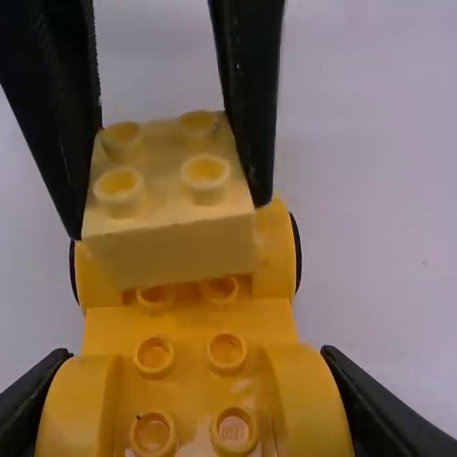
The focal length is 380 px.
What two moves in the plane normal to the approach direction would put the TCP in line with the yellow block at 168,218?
Left by 6 mm, up by 44 mm
